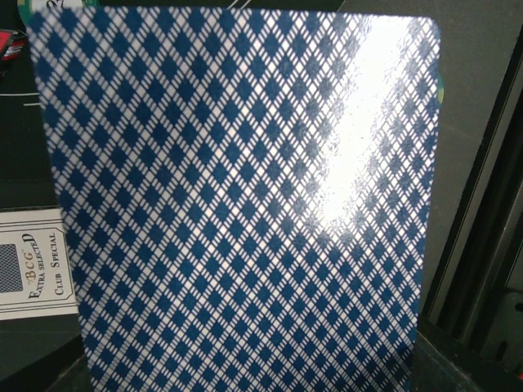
Prompt: How much more must the gripper move forward for its fingers to be level with the white card box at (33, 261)? No need to be exact. Spell it out.
Response: Seventy-six millimetres.

Prompt: In 3D, how far are the fingertips from the held card? No need to be exact. Spell it out.
Response: Fifty-two millimetres.

Prompt: Say whether the arm needs to shift left or right to align with the white card box.
Response: Left.

